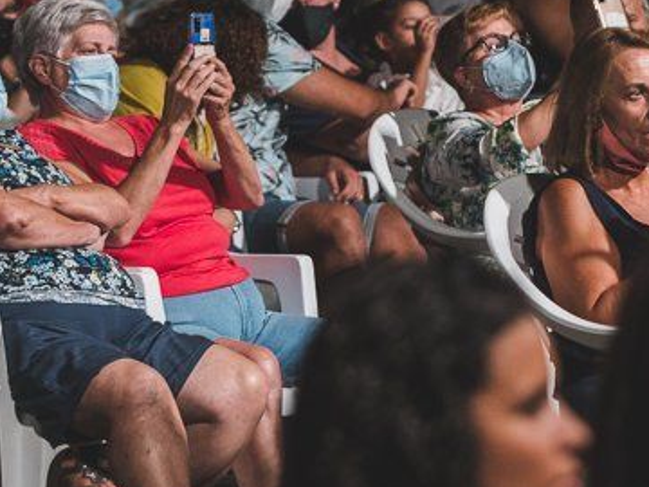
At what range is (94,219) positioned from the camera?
8.10m

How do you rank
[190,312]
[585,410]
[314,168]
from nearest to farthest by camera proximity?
1. [585,410]
2. [190,312]
3. [314,168]

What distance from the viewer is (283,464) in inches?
140

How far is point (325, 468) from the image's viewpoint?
3421mm

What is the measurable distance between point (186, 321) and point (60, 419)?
1044mm

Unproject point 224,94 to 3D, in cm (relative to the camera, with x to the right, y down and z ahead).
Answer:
(-23, -34, 869)

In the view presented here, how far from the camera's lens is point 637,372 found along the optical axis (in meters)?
3.92

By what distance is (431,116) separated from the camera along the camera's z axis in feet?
36.9

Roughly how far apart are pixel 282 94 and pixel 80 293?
3.28 m

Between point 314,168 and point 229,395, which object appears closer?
point 229,395

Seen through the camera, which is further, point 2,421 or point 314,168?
point 314,168

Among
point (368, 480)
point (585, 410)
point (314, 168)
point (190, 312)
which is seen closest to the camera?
point (368, 480)

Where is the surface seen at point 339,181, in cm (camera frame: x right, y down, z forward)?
(5, -20, 1182)

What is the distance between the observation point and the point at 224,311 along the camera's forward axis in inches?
342

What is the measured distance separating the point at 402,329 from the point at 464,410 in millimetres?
102

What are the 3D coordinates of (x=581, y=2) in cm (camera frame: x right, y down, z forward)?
(74, -69, 1080)

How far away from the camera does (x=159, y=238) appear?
876 cm

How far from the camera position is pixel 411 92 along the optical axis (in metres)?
12.3

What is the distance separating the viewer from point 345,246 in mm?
10665

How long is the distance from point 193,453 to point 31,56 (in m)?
1.34

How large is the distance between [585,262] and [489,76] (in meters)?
2.73

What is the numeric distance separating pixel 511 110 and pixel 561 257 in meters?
2.79

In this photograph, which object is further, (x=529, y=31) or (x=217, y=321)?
(x=529, y=31)
